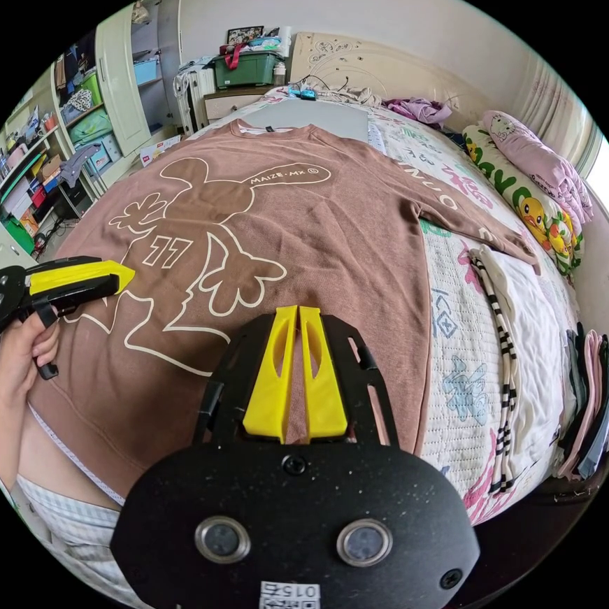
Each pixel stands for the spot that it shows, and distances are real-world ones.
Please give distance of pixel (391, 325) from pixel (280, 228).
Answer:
0.212 m.
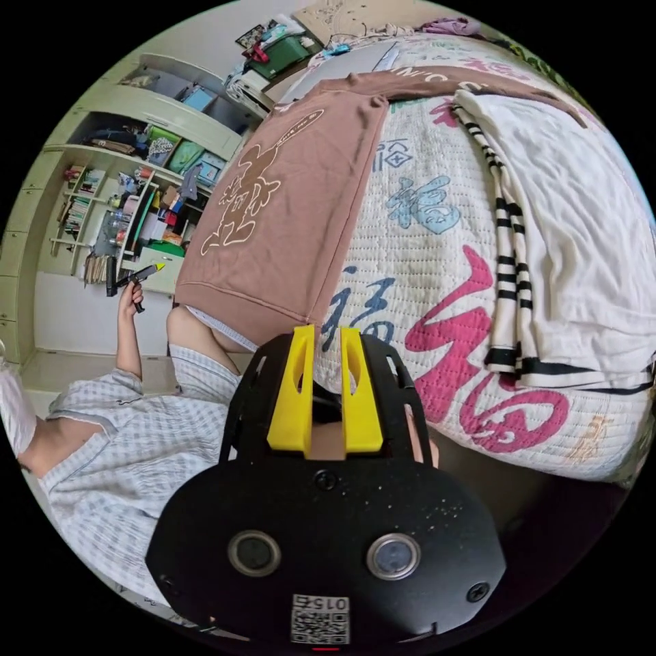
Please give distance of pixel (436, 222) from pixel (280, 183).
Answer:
0.366 m.
